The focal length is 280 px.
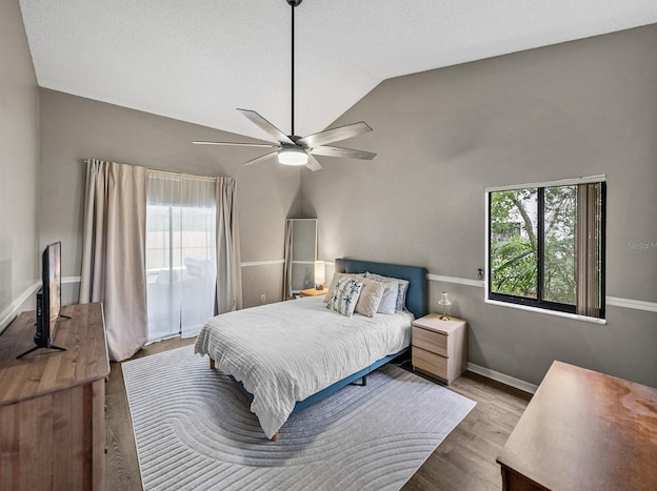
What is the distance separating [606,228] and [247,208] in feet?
14.5

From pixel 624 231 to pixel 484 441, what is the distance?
1972 mm

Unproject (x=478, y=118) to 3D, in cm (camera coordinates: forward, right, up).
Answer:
(299, 159, 135)

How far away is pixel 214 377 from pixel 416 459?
6.83 ft

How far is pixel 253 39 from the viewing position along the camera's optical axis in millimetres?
2769

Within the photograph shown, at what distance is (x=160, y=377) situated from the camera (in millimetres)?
3000

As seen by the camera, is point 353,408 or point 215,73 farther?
point 215,73

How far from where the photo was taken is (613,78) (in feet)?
7.38

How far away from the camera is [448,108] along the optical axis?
323cm

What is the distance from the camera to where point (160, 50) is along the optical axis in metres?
2.77

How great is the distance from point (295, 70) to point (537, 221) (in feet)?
10.4

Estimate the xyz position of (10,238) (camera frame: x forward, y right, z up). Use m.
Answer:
(1.91, -2.13, 0.05)

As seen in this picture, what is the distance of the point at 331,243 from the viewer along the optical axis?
15.8 ft

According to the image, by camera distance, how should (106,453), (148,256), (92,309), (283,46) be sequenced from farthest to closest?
1. (148,256)
2. (283,46)
3. (92,309)
4. (106,453)

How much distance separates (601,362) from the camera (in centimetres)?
236

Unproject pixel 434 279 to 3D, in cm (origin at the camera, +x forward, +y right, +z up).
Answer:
(343, 129, -41)

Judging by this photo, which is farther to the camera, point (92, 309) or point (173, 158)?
point (173, 158)

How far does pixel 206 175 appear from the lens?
14.0 feet

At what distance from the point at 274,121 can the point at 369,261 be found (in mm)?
2541

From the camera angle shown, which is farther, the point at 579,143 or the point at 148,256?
the point at 148,256

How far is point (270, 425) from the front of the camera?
2.01 m

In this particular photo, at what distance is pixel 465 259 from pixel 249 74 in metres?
3.26

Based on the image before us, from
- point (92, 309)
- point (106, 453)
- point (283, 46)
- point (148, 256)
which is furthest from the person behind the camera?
point (148, 256)
